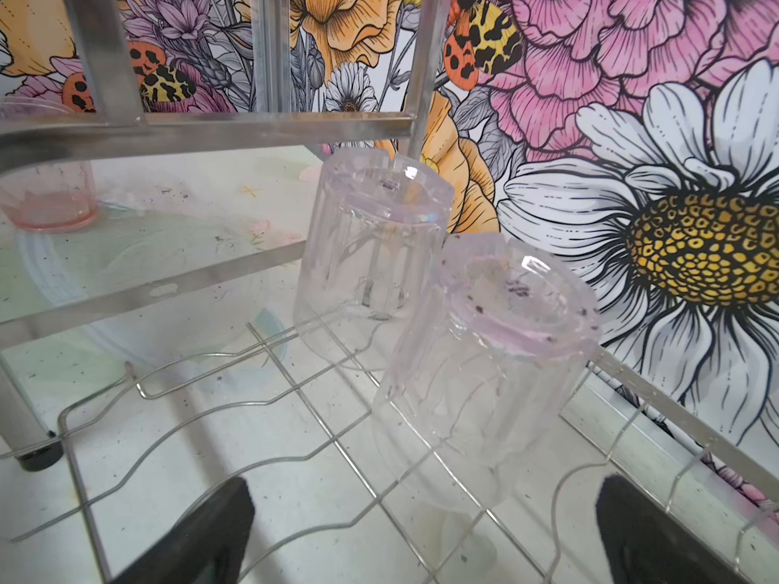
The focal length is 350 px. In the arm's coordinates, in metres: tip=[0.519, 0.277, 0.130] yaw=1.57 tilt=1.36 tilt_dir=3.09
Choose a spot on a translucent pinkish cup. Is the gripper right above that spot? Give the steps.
Translucent pinkish cup: pixel (43, 198)
Going straight down, the gripper lands: below the picture
Gap right in the picture ≈ -0.276 m
Gap up in the picture ≈ 0.217 m
Picture right, in the arm's axes = (cos(yaw), sin(yaw)) = (cos(1.57), sin(1.57)) = (0.001, 1.000)
Picture up, in the arm's axes = (-sin(yaw), cos(yaw)) = (-1.000, 0.001)
Move = gap right × picture right + gap up × picture up = -0.276 × (0.001, 1.000) + 0.217 × (-1.000, 0.001) = (-0.217, -0.276) m
Goal = tip + move = (0.519, 0.277) + (-0.217, -0.276) = (0.302, 0.001) m
Length of the move = √((-0.217)² + (-0.276)²) = 0.351 m
Lined up (within 0.02 m)? 0.351 ≥ 0.02, so no
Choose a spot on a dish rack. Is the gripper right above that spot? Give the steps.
Dish rack: pixel (538, 533)
Going straight down, the gripper lands: below the picture
Gap right in the picture ≈ 0.099 m
Gap up in the picture ≈ 0.037 m
Picture right, in the arm's axes = (cos(yaw), sin(yaw)) = (cos(1.57), sin(1.57)) = (0.001, 1.000)
Picture up, in the arm's axes = (-sin(yaw), cos(yaw)) = (-1.000, 0.001)
Move = gap right × picture right + gap up × picture up = 0.099 × (0.001, 1.000) + 0.037 × (-1.000, 0.001) = (-0.037, 0.099) m
Goal = tip + move = (0.519, 0.277) + (-0.037, 0.099) = (0.482, 0.376) m
Length of the move = √((-0.037)² + 0.099²) = 0.106 m
Lined up (within 0.02 m)? 0.106 ≥ 0.02, so no
